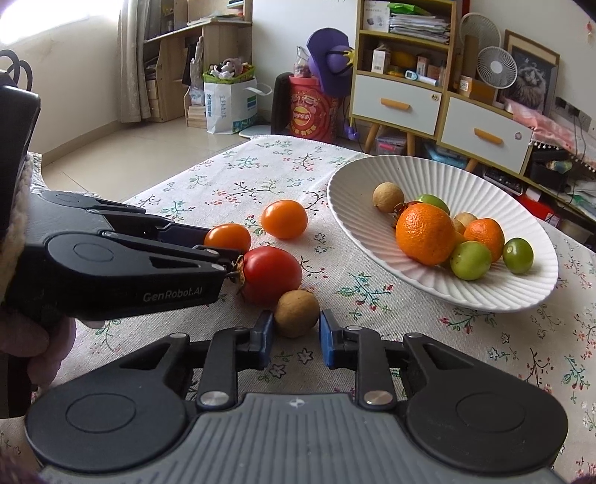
The z-distance from the camera to the point at x=176, y=99 is one hundred seventy-five centimetres.
Of the point at x=117, y=299 and the point at x=290, y=389, the one farther from the camera is the point at x=290, y=389.
As the crow flies, the point at x=518, y=335 to the point at x=265, y=180 is thirty centimetres.
Of the point at x=347, y=37 and the point at x=518, y=335, the one in front from the camera's view is the point at x=518, y=335.
